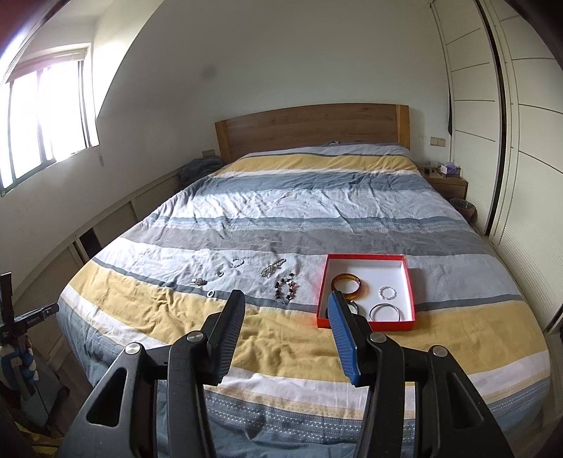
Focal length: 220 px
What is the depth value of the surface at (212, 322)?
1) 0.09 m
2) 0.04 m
1)

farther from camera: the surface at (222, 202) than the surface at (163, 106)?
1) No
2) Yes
1)

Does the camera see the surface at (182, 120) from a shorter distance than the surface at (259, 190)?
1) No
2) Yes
1)

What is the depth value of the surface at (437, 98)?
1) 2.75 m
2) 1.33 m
2)

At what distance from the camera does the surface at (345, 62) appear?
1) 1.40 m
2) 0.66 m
1)

